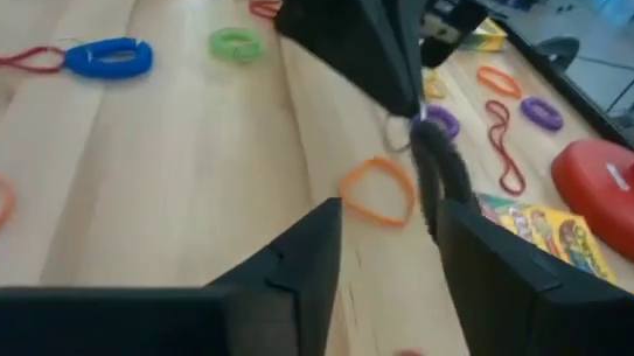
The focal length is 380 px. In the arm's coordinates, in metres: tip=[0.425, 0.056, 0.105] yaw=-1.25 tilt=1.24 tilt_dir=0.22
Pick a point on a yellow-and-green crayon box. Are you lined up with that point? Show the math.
Yellow-and-green crayon box: at (555, 229)
Spot straight below the gripper: below the picture
Error right in the picture ≈ 0.162 m
Error up in the picture ≈ 0.099 m
Picture right, in the arm's axes = (cos(yaw), sin(yaw)) = (cos(-1.25), sin(-1.25)) = (0.315, -0.949)
Picture up, in the arm's axes = (-sin(yaw), cos(yaw)) = (0.949, 0.315)
Move = error right * picture right + error up * picture up = 0.162 * (0.315, -0.949) + 0.099 * (0.949, 0.315) = (0.145, -0.123) m
New position = tip + move = (0.425, 0.056) + (0.145, -0.123) = (0.570, -0.067) m
Distance to move = sqrt(0.145^2 + (-0.123)^2) = 0.190 m
Lined up (within 0.02 m)? 0.190 >= 0.02, so no
